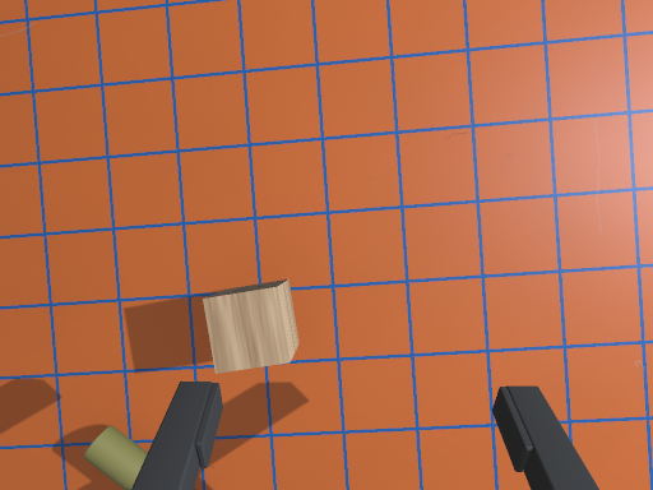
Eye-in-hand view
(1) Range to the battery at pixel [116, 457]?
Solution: about 16.5 cm
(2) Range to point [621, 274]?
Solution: about 16.6 cm
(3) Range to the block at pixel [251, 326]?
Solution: about 14.8 cm
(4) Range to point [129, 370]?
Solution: about 17.8 cm
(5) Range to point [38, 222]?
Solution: about 17.9 cm
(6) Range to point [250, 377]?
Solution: about 17.5 cm
